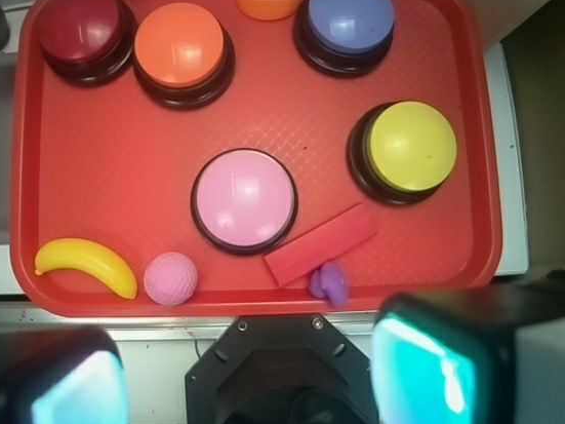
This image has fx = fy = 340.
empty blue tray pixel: Not in the image
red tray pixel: (75, 180)
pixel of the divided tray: Divided tray not found
